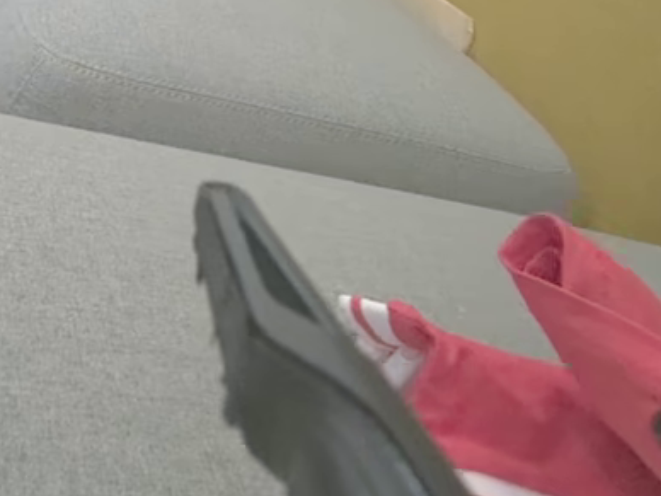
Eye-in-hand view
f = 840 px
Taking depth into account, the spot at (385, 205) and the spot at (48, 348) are 277 mm apart.
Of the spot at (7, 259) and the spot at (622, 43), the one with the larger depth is the spot at (622, 43).
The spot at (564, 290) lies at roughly 294 mm from the camera.
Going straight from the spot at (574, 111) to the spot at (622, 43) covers 78 mm.
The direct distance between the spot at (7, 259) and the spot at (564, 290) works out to 188 mm.
